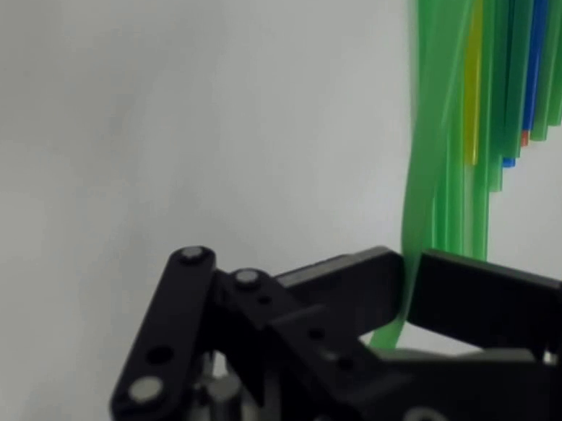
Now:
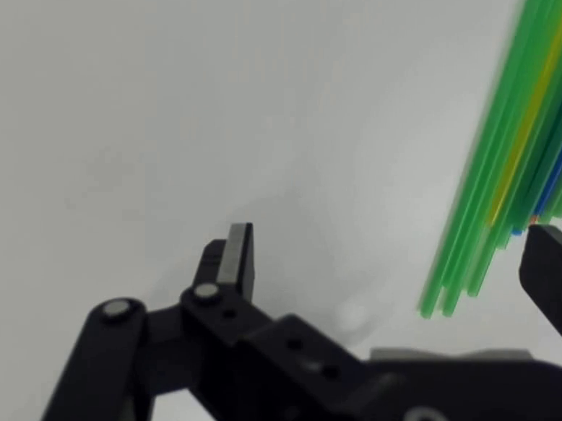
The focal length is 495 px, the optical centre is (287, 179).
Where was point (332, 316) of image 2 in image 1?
hidden
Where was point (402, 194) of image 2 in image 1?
[341, 158]
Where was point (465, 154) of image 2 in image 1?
[407, 76]
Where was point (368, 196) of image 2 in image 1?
[294, 176]
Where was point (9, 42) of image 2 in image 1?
out of view
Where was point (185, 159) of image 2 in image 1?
out of view
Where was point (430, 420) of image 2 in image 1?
on the gripper
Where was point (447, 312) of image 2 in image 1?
hidden
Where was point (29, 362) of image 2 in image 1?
out of view
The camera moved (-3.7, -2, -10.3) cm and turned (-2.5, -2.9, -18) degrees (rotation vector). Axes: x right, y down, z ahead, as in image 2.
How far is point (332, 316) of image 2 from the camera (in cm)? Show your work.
Match in image 1: hidden, so can't triangulate
Depth ~ 37.0 cm
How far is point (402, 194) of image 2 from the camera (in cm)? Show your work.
Match in image 1: (341, 158)
Lens distortion: small
Without the rotation = (341, 158) rotated by (2.5, 2.9, 18) degrees = (374, 158)
Parallax in y = 158 - 194 = -36 px
Pixels from centre = 158 - 179 = -21 px
Depth = (focal length * move down - pixels from centre * move ahead) / parallax = (495 * (-2) - (-21) * (-10.3)) / (-36) = (-990 - 216.3) / (-36) = -1206.3 / (-36) = 33.5 cm
